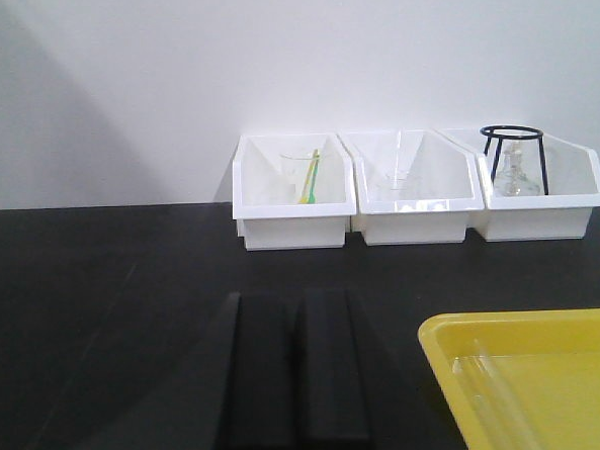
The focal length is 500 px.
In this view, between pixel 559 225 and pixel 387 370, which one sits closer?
pixel 387 370

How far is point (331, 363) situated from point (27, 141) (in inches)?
33.68

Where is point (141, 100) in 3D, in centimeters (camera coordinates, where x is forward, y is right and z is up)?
(78.7, -25.4, 19.9)

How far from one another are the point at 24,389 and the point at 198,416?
1.369 ft

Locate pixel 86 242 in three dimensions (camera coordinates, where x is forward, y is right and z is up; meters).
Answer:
(0.703, -0.301, -0.024)

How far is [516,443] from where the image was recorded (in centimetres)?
35.5

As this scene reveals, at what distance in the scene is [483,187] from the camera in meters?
0.64

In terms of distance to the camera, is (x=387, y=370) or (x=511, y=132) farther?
(x=511, y=132)

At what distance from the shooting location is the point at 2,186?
2.702 ft

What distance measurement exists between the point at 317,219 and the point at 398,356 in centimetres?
23.8

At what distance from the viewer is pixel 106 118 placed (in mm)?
794

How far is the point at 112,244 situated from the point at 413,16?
56.1 cm

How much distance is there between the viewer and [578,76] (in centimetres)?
81.5

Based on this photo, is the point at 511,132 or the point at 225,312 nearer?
the point at 225,312

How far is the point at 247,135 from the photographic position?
816mm

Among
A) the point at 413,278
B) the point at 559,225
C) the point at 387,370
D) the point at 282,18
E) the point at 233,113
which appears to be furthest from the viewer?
the point at 233,113

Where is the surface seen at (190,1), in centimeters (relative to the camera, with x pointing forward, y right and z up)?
(73.7, -16.4, 33.7)

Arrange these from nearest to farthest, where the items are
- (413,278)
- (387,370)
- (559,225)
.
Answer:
(387,370), (413,278), (559,225)

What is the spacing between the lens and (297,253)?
25.69 inches

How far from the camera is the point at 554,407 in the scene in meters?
0.39

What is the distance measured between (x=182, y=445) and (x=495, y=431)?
0.36 metres

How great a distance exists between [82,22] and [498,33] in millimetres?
640

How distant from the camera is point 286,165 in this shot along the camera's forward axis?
82.2cm
